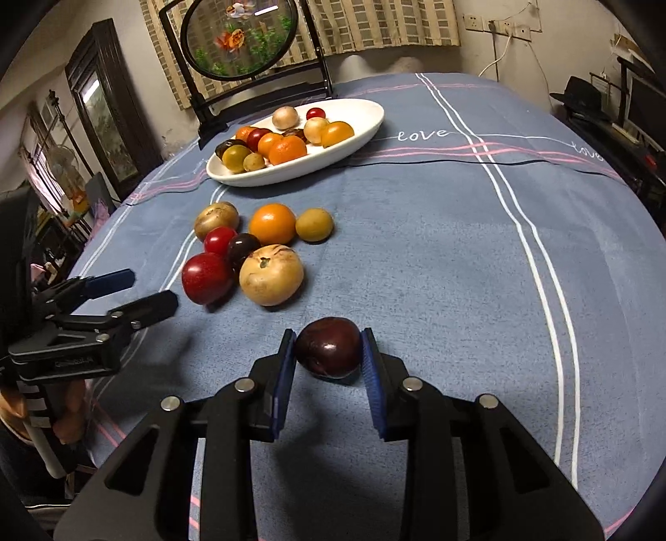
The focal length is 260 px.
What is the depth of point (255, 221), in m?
0.189
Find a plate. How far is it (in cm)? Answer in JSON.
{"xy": [364, 115], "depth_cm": 32.0}
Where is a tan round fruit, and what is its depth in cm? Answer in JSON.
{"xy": [271, 273], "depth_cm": 14.7}
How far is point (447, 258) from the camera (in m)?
0.152
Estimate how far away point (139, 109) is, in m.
1.071
